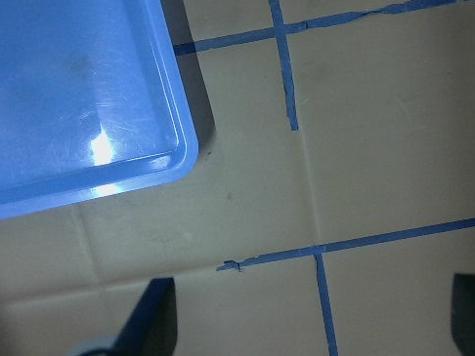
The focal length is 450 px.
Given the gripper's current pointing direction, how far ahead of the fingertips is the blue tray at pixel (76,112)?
approx. 303 millimetres
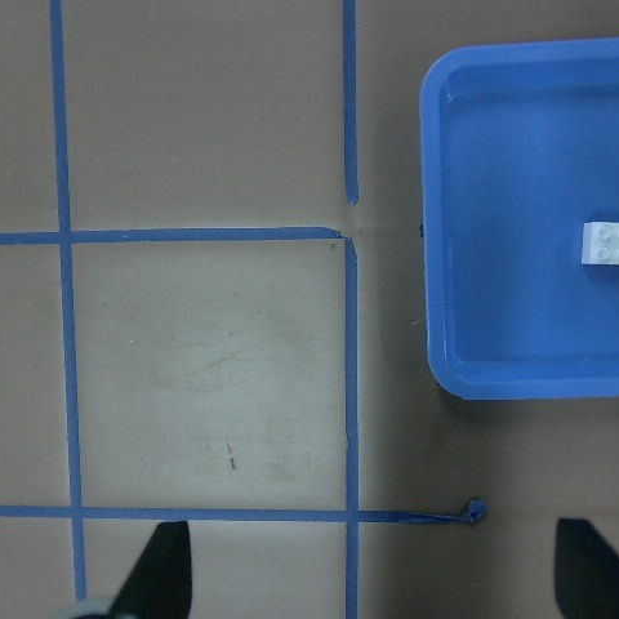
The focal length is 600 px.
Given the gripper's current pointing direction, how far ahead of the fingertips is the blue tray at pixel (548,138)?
approx. 331 millimetres
